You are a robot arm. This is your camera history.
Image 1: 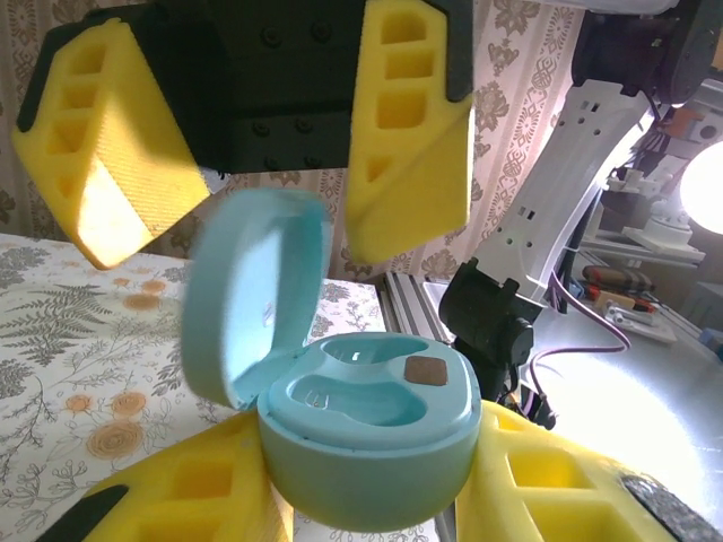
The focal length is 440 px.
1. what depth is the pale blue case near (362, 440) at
Approximately 6.3 centimeters
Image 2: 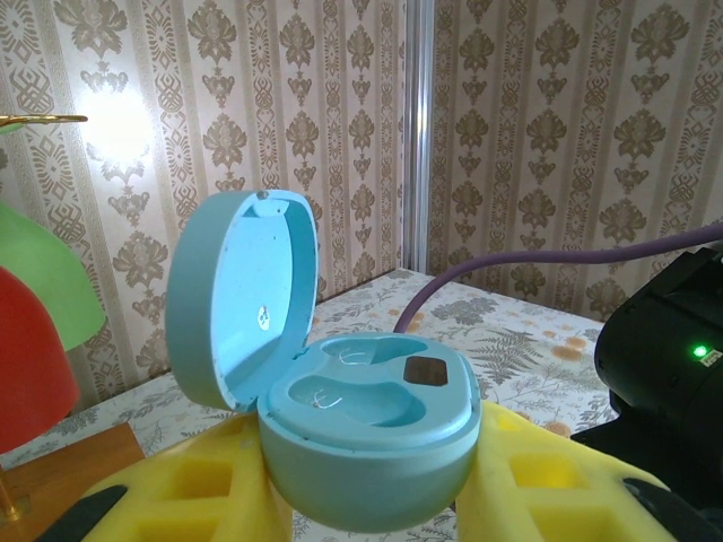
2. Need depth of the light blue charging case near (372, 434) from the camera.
Approximately 6.4 centimeters
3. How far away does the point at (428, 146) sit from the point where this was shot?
Approximately 90.4 centimeters
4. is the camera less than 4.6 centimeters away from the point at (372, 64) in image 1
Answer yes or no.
No
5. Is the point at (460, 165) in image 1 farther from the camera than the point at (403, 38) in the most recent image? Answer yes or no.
No
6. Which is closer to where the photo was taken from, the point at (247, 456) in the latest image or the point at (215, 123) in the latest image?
The point at (247, 456) in the latest image
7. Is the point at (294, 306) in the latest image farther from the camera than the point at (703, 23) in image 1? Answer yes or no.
No
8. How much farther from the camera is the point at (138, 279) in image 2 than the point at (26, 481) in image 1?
25.4 centimeters
